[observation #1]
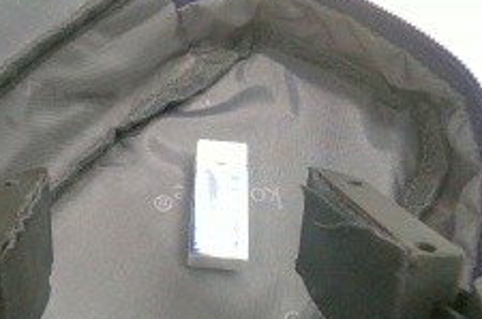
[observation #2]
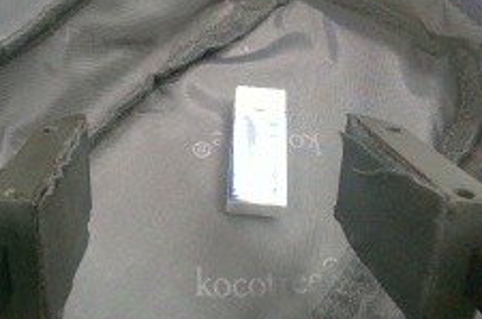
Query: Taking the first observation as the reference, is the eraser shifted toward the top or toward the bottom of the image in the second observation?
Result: toward the top
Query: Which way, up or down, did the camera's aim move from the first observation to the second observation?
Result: down
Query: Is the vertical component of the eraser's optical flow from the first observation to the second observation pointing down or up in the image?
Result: up
